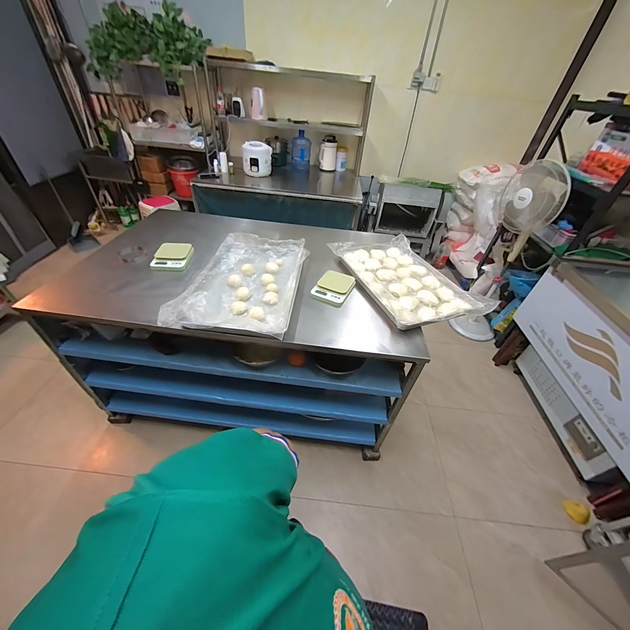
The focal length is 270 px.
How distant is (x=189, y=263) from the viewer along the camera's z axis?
1.306 m

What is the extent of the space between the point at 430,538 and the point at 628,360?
1251 millimetres

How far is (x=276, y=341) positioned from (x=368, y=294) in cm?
48.3

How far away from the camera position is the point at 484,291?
2410 millimetres

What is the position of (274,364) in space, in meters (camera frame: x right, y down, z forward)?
(-0.170, 0.207, 1.131)

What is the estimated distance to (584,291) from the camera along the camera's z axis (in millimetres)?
1550

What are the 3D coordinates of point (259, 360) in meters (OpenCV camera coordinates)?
(-0.228, 0.187, 1.116)

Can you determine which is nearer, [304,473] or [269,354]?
[269,354]

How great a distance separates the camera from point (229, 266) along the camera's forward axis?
1.238 m

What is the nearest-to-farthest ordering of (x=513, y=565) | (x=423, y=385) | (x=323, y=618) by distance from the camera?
(x=323, y=618) < (x=513, y=565) < (x=423, y=385)

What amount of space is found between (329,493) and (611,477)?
1.381 m

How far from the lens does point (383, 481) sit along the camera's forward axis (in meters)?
1.446

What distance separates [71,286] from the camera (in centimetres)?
117.2

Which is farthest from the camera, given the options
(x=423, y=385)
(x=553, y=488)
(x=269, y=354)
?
(x=423, y=385)

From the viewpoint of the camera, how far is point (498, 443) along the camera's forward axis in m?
1.701

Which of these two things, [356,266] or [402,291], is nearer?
[402,291]

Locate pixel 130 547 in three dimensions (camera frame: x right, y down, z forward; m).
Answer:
(-0.097, 0.122, 0.141)

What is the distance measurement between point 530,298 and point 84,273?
2.639 m

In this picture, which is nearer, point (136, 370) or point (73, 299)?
point (73, 299)

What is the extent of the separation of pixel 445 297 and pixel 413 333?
29.5 cm

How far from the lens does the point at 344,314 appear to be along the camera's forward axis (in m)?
1.121

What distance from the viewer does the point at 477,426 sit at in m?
1.741

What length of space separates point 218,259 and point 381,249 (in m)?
0.863
